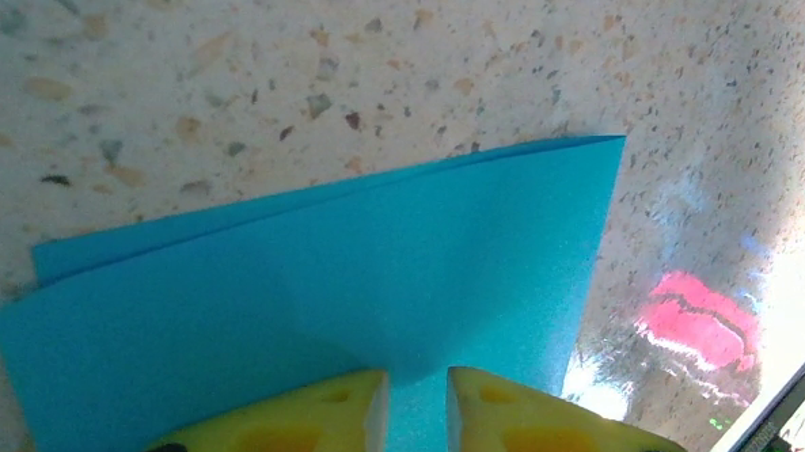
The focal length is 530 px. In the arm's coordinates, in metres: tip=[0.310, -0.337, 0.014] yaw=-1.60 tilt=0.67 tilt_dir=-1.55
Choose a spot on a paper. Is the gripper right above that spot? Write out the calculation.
Paper: pixel (378, 269)
Spot straight below the gripper: (403, 386)
Error right in the image: about -0.005 m
Error up in the image: about 0.026 m
Image right, in the arm's axes = (cos(yaw), sin(yaw)) = (cos(-1.60), sin(-1.60)) = (-0.029, -1.000)
Image up, in the arm's axes = (-sin(yaw), cos(yaw)) = (1.000, -0.029)
Move = error right * image right + error up * image up = -0.005 * (-0.029, -1.000) + 0.026 * (1.000, -0.029) = (0.026, 0.004) m
New position = tip + move = (0.310, -0.337) + (0.026, 0.004) = (0.336, -0.333) m
Distance to move = sqrt(0.026^2 + 0.004^2) = 0.026 m
Lined up (within 0.02 m)? 0.026 >= 0.02, so no
